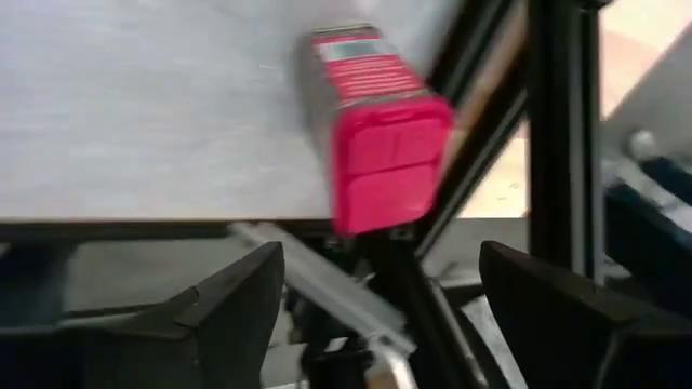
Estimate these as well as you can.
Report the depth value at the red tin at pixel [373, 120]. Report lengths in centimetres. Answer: 13.3 cm from the camera.
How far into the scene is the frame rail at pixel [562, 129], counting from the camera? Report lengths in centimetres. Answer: Approximately 15.1 cm.
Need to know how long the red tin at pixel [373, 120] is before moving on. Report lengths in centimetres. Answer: close to 10.1 cm
